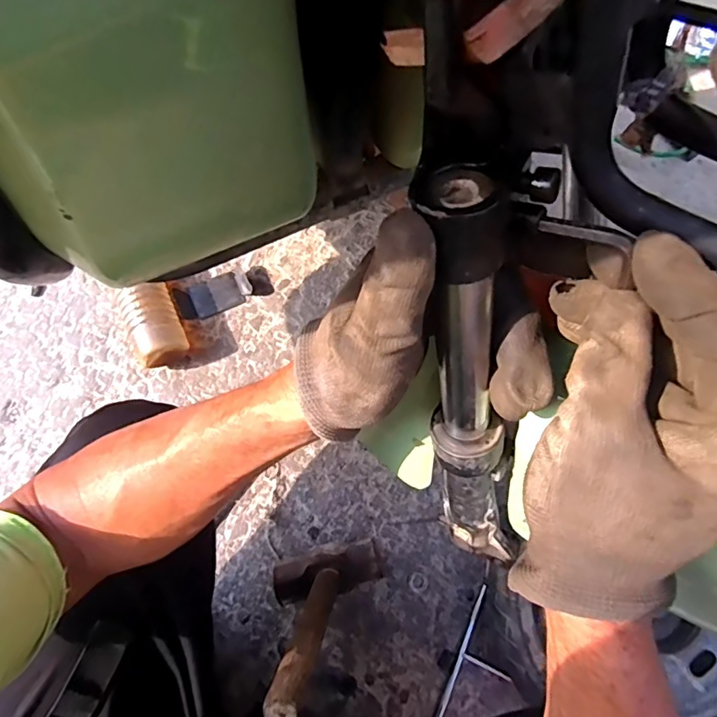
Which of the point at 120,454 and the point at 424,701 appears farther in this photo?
the point at 424,701

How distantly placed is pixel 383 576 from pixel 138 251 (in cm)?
55.6

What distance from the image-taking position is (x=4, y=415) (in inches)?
29.99

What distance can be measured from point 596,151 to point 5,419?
0.858 metres

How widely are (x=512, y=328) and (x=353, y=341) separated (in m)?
0.078

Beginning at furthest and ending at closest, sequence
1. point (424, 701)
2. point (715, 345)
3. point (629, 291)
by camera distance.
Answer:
point (424, 701)
point (629, 291)
point (715, 345)

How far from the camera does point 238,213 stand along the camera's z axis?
0.337 m

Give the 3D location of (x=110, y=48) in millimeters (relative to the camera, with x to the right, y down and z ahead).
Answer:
(-110, -137, 226)

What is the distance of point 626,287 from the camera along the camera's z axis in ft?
0.628

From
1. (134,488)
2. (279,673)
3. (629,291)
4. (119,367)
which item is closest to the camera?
(629,291)

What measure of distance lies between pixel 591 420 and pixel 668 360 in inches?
2.01

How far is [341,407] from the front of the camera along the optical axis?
23.1 centimetres

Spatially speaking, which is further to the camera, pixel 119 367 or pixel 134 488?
pixel 119 367

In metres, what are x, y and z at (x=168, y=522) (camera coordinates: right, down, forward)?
(-0.121, 0.105, 0.326)

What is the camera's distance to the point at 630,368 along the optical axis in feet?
0.609

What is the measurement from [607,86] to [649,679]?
0.223 m

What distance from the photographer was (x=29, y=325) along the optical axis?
0.802 metres

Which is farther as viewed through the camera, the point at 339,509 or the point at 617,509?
the point at 339,509

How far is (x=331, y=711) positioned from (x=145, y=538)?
0.499 meters

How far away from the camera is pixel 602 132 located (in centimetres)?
17.8

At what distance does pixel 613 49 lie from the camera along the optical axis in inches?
6.22

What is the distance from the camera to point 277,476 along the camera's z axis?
744 mm

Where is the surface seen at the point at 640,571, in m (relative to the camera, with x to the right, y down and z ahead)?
(0.104, 0.078, 0.188)
